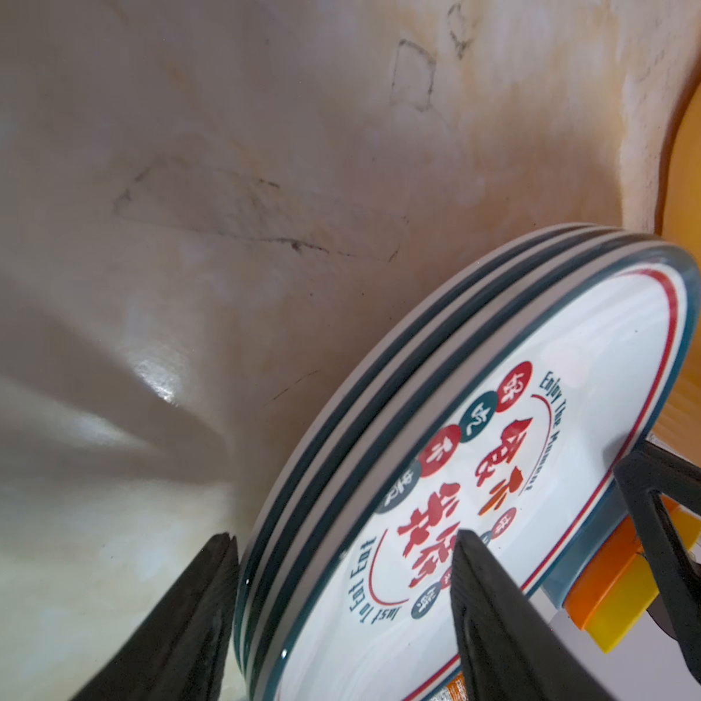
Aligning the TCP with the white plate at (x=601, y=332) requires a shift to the right.
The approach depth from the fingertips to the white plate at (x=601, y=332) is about 4.8 cm.
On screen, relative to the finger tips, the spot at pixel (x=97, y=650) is lower.
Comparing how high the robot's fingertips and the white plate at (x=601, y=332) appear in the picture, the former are lower.
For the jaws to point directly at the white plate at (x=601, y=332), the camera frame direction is up.
